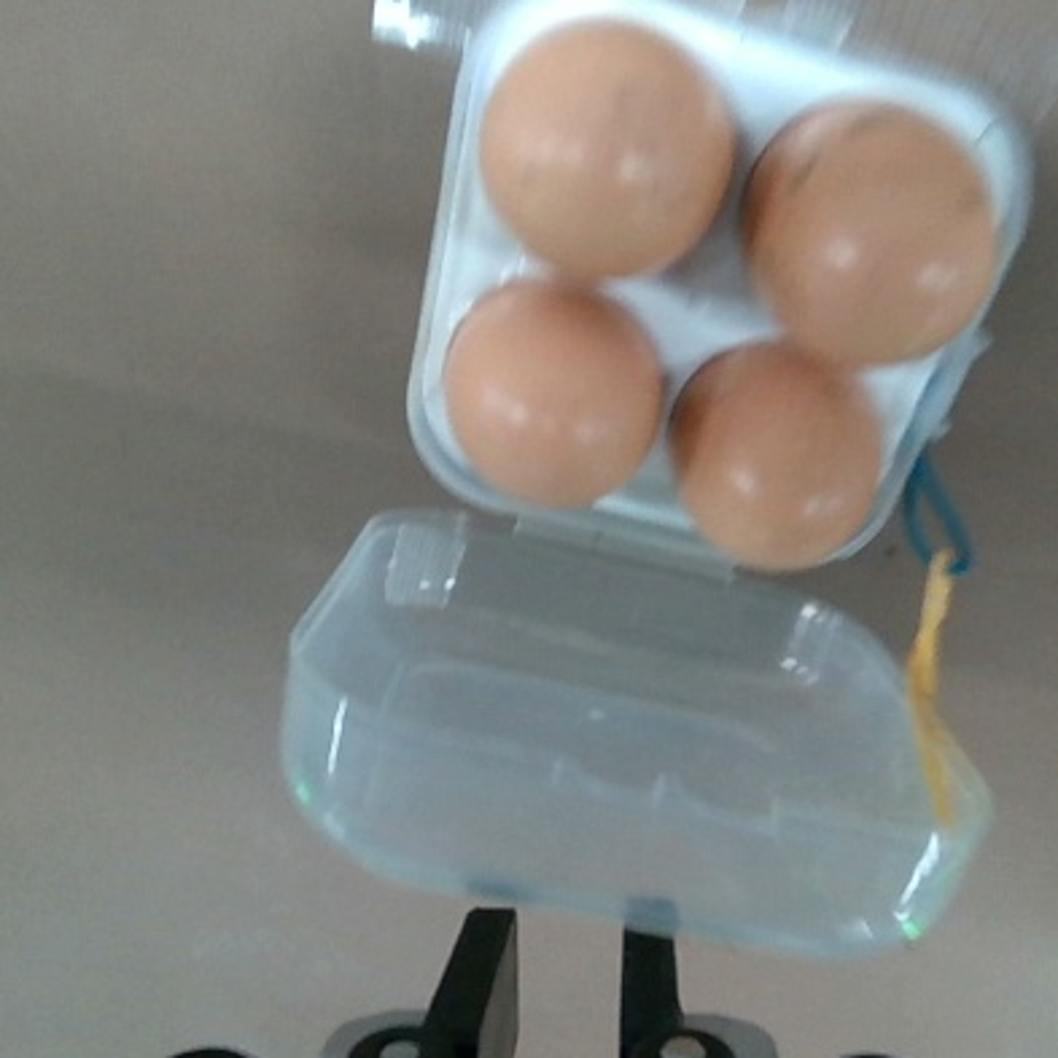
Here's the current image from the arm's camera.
### Looking at the picture, what's the actual width of the smooth orange-brown egg at 776,434?
38 mm

